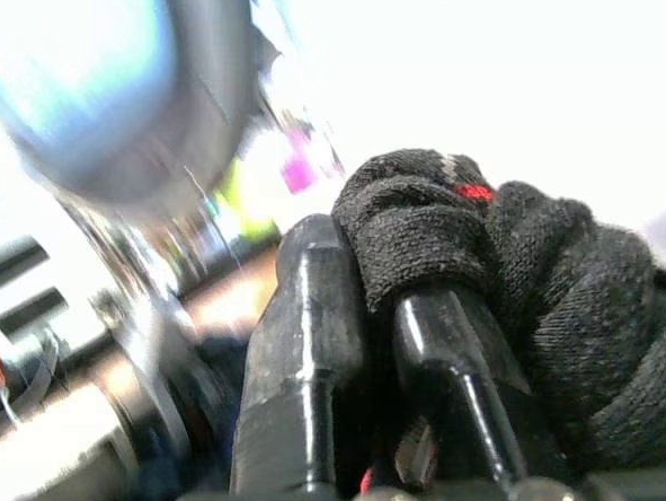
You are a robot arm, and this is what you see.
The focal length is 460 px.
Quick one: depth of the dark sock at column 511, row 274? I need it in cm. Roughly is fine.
around 7 cm
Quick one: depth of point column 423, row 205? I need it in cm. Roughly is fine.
around 8 cm
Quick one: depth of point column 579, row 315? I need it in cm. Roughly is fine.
around 7 cm
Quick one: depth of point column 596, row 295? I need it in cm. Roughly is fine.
around 7 cm
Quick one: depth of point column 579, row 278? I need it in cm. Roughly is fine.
around 7 cm
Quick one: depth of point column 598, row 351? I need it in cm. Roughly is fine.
around 6 cm
